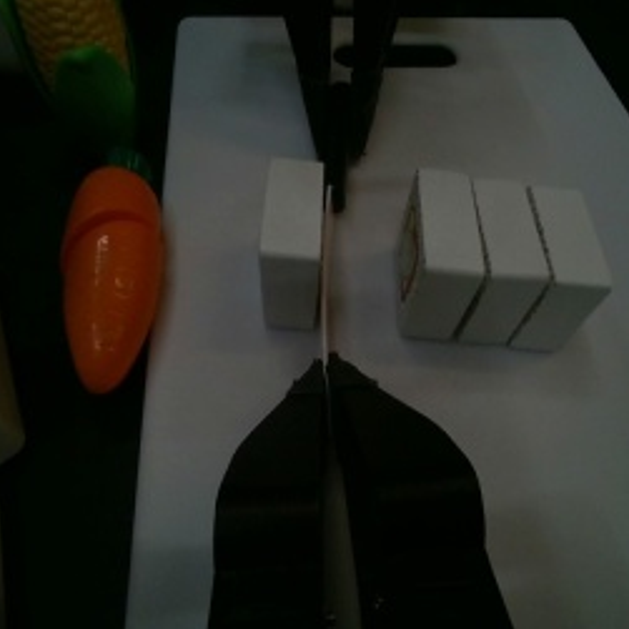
The sushi seen at x=502, y=264 has a depth from the camera of 13.7 cm.
The spot at x=439, y=251 has a depth from the camera of 13.8 cm.
The spot at x=427, y=249 has a depth from the camera of 13.8 cm.
The spot at x=592, y=146 has a depth from the camera of 22.3 cm.
The spot at x=514, y=547 has a depth from the camera of 13.6 cm.
